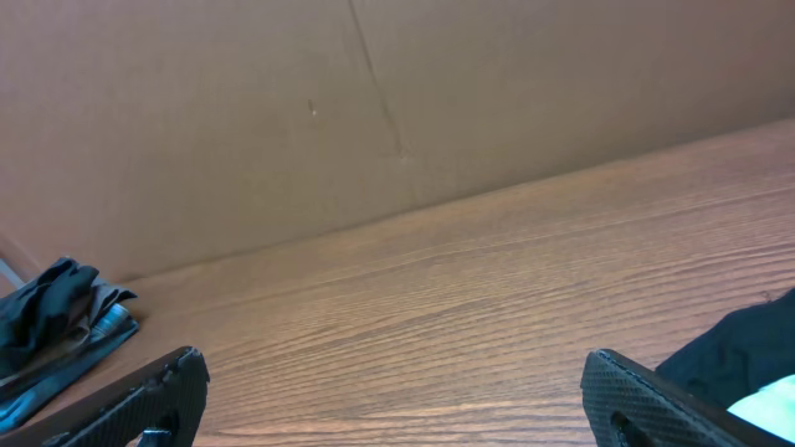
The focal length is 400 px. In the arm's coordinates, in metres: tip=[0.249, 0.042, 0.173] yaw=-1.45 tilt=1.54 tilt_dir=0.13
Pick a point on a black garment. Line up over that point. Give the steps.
Black garment: at (733, 354)
Going straight down, the gripper lands: below the image
Error right in the image ~ 0.166 m
Error up in the image ~ 0.122 m
Image right, in the arm's axes = (cos(yaw), sin(yaw)) = (cos(-1.45), sin(-1.45)) = (0.121, -0.993)
Image up, in the arm's axes = (-sin(yaw), cos(yaw)) = (0.993, 0.121)
Move = error right * image right + error up * image up = 0.166 * (0.121, -0.993) + 0.122 * (0.993, 0.121) = (0.141, -0.150) m
Goal = tip + move = (0.249, 0.042) + (0.141, -0.150) = (0.390, -0.108) m
Distance to move = sqrt(0.141**2 + (-0.150)**2) = 0.206 m
Lined up to begin with (within 0.02 m)? 0.206 >= 0.02, so no
